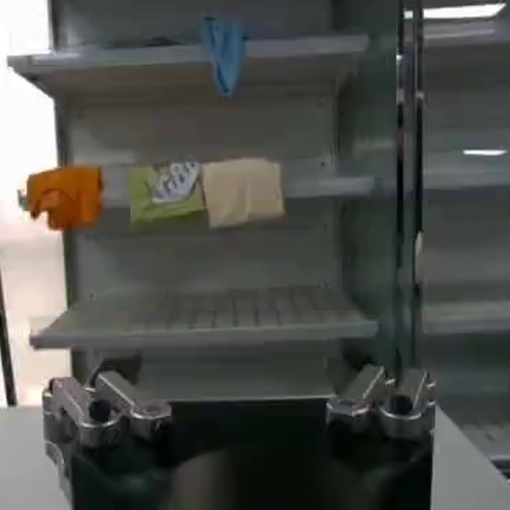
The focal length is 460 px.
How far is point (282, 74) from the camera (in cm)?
128.5
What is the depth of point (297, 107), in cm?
147.4
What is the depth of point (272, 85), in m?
1.409
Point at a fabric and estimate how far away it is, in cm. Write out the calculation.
Location: (241, 180)
Opposite edges: (206, 196), (280, 185)
Apparent span = √((280 − 206)² + (196 − 185)²) = 75 px
Actual span ≈ 18.3 cm
Depth = focal length × actual span / apparent span = 460 × 18.3 / 75 = 112.2 cm
